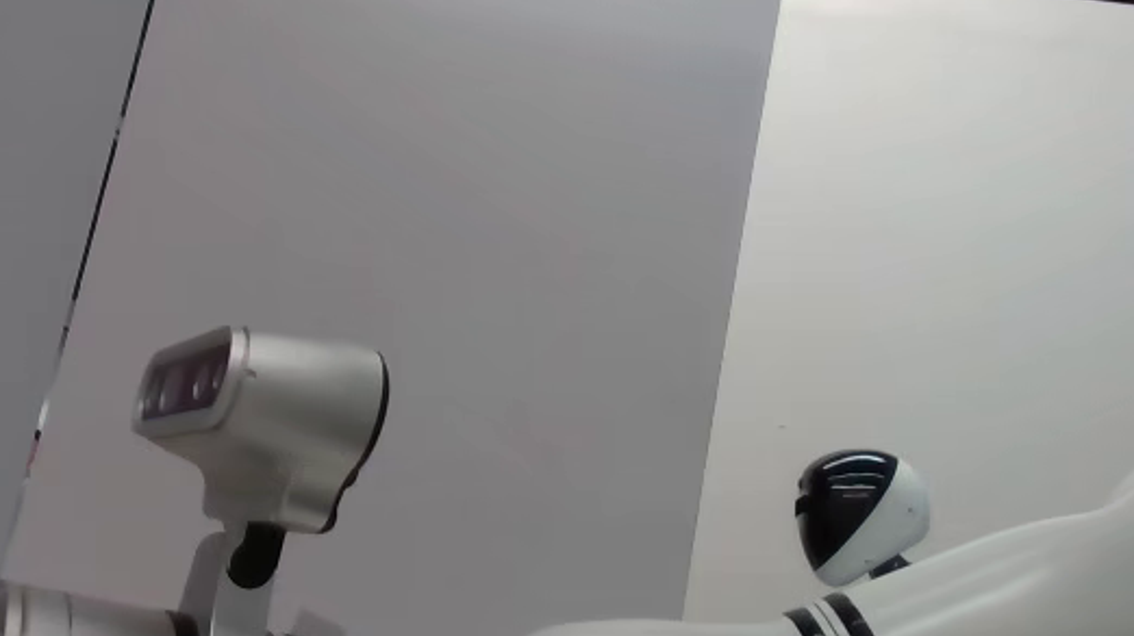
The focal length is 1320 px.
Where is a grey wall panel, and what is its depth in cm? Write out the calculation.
Location: (465, 153)
Edge pixels: (114, 167), (734, 266)
Span in the image = √((734 - 114)² + (266 - 167)²) = 628 px
Actual span ≈ 39.5 cm
Depth = focal length × actual span / span in the image = 1320 × 39.5 / 628 = 83.0 cm
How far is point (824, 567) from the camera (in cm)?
199.7
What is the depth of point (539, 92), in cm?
83.4
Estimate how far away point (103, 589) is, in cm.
79.5
